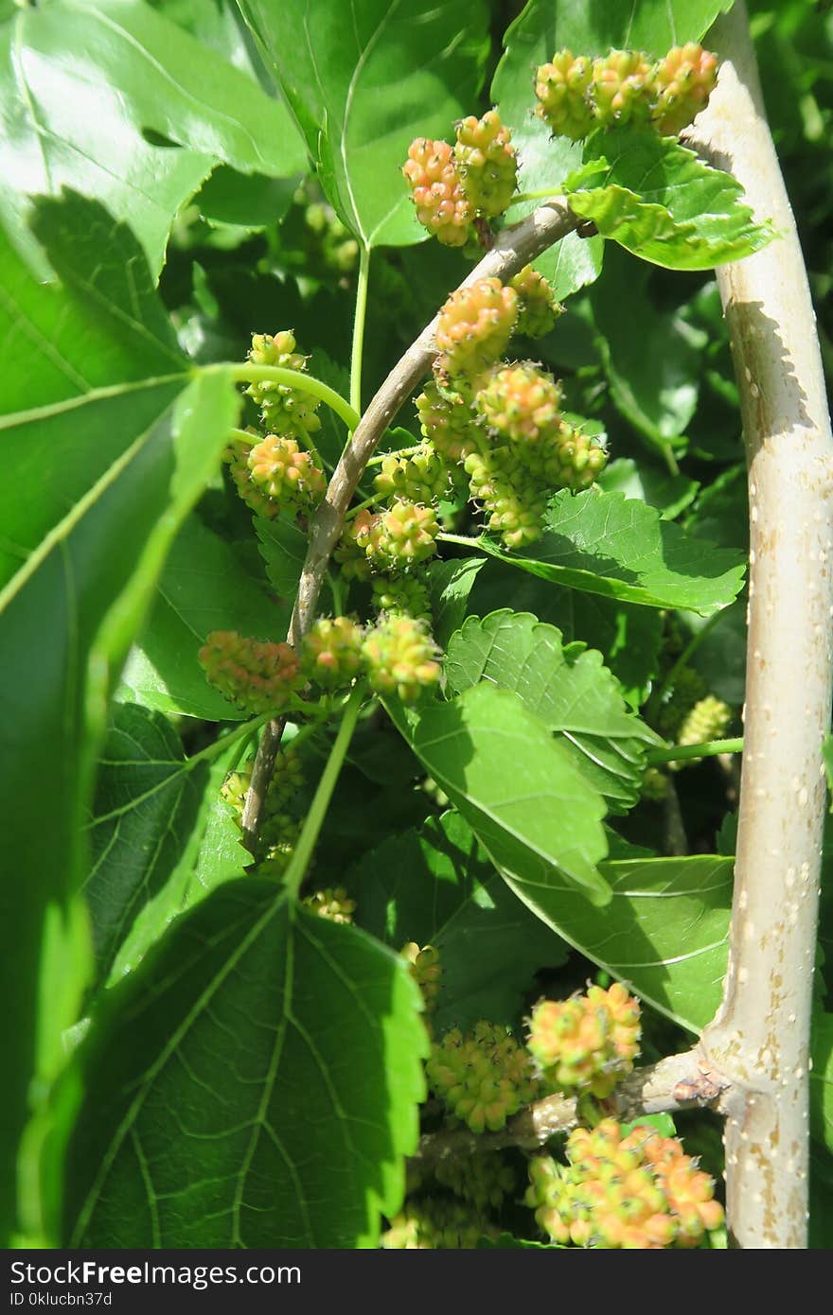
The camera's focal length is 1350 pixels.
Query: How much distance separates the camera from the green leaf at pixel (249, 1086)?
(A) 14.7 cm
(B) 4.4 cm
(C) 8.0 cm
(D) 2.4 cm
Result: (A)
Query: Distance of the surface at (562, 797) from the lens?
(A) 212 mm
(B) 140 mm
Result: (B)
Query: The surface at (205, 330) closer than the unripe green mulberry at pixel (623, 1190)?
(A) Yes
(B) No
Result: (B)
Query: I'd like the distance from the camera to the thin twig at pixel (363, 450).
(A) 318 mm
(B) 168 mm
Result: (B)
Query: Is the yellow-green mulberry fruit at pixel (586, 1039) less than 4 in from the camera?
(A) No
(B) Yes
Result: (A)
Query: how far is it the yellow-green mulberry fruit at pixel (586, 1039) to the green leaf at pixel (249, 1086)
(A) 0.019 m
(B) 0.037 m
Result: (B)
